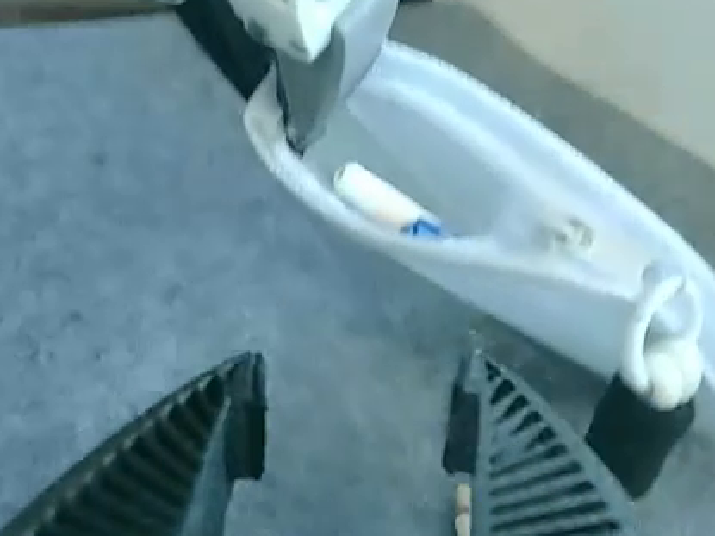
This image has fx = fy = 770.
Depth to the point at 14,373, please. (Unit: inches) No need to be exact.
about 12 in
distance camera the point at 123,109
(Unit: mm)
about 499 mm
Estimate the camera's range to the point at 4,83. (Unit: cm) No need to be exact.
about 51 cm
